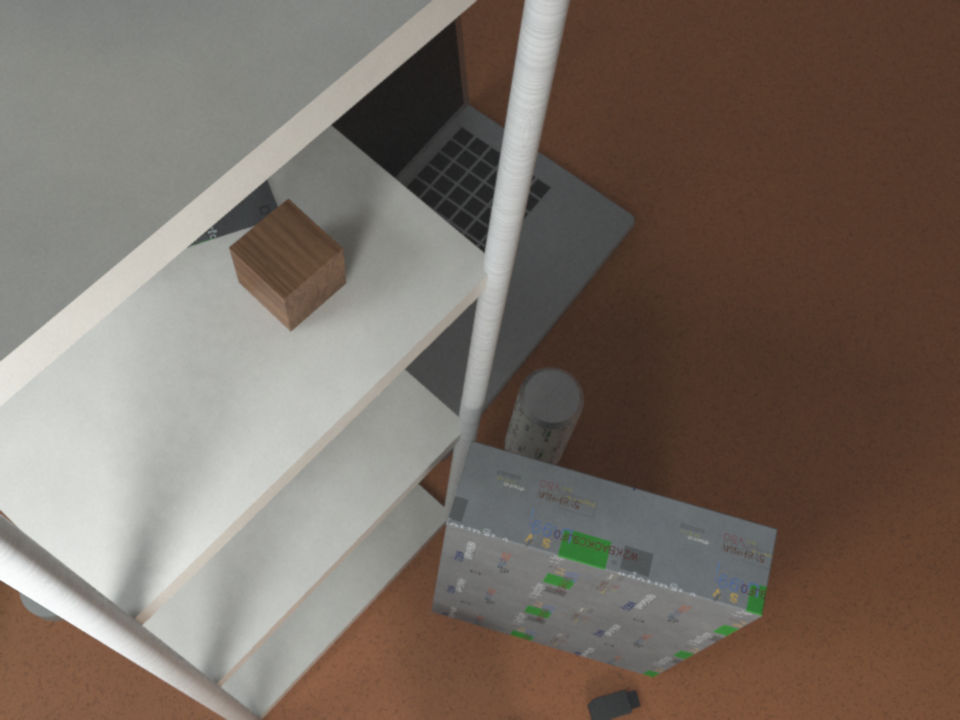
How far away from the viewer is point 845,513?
103.7 cm

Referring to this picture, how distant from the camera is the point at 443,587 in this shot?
0.868 m

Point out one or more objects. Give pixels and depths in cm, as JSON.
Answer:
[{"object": "block", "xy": [289, 264], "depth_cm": 50.3}, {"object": "can", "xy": [545, 415], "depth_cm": 91.0}]

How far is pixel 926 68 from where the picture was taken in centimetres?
123.4

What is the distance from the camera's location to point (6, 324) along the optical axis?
266mm

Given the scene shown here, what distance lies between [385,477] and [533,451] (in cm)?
24.0

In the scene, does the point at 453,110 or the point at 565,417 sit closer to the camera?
the point at 565,417

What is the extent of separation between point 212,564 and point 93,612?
32.2 cm

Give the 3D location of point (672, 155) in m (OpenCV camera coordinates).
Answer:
(0.197, -0.210, 1.169)

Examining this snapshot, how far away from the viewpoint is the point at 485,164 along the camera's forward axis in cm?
113.5

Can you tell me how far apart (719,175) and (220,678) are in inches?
28.56

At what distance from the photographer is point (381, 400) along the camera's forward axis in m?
0.775

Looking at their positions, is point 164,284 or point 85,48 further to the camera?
point 164,284

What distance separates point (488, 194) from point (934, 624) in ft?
1.869

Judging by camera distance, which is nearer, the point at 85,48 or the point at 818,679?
the point at 85,48

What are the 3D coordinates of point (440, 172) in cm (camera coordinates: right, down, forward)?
(-3.9, -18.6, 112.9)

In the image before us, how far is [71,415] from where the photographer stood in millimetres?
507

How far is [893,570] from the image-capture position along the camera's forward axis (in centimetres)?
102.0
